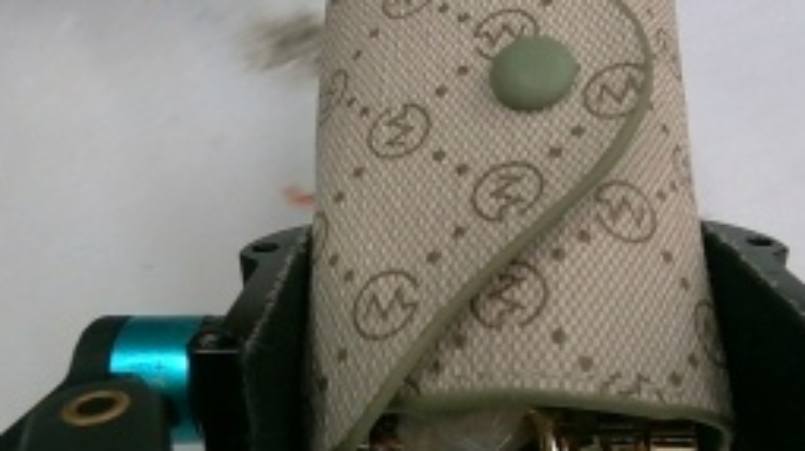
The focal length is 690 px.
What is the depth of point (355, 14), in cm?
10.5
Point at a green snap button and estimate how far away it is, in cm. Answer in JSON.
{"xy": [531, 74], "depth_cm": 9.1}
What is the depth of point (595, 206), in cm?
8.9
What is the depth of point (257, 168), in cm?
17.1
